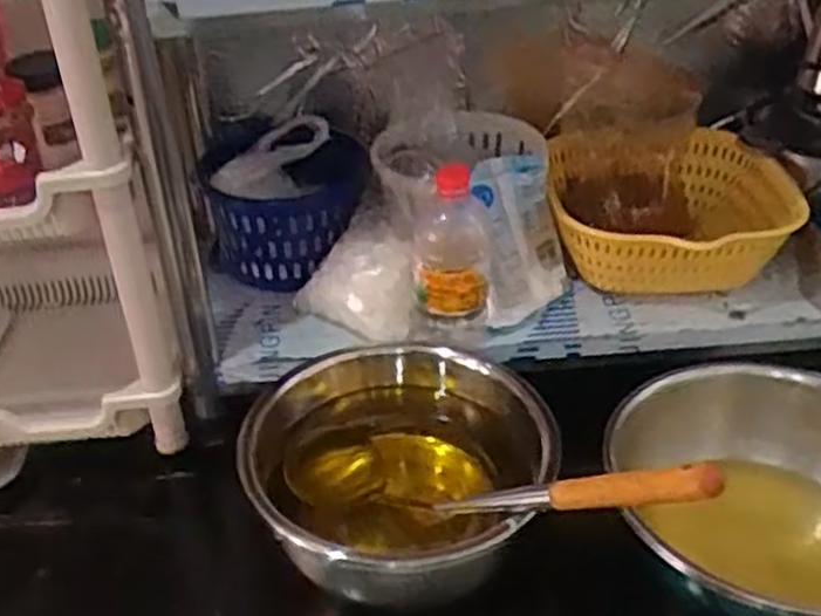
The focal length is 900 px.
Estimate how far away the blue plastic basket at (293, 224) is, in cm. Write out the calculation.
Opposite edges: (271, 117), (271, 290)
True size ≈ 18.7 cm
Apparent size = 290 - 117 = 173 px
Distance = focal length × true size / apparent size = 900 × 18.7 / 173 = 97.3 cm
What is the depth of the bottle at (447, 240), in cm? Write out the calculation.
Opposite edges: (452, 162), (452, 320)
True size ≈ 14.1 cm
Apparent size = 320 - 162 = 158 px
Distance = focal length × true size / apparent size = 900 × 14.1 / 158 = 80.3 cm
